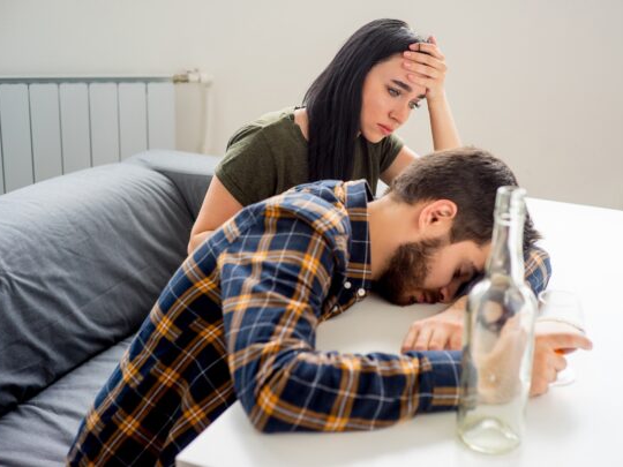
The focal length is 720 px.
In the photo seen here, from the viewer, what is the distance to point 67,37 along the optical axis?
10.2 feet

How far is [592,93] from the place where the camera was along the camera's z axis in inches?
98.9

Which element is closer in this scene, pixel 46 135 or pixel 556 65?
pixel 556 65

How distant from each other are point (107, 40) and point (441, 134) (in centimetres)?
186

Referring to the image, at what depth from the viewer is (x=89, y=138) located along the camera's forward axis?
9.96ft

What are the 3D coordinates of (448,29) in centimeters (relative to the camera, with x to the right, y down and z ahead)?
(49, -73, 259)

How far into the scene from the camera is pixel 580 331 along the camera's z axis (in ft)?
2.95

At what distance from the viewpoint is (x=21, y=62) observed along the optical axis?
3209mm

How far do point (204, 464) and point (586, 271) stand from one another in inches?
34.1

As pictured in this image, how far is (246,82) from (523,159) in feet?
3.72

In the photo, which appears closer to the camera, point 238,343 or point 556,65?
point 238,343

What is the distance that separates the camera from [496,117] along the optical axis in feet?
8.59

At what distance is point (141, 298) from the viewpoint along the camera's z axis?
1949 mm

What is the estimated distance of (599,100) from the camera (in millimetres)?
2511

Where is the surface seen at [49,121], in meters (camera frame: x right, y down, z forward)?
(-1.09, -0.47, 3.01)

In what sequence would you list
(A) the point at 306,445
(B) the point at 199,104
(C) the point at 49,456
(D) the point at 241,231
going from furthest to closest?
(B) the point at 199,104 > (C) the point at 49,456 > (D) the point at 241,231 > (A) the point at 306,445

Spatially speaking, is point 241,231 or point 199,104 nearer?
point 241,231

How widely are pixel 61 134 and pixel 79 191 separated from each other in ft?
3.93

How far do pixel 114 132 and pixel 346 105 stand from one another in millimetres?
1689

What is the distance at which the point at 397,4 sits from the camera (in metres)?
2.62

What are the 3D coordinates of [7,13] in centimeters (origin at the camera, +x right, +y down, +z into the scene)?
(-133, -97, 317)

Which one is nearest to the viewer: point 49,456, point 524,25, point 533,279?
point 533,279

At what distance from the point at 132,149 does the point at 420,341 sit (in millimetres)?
2341
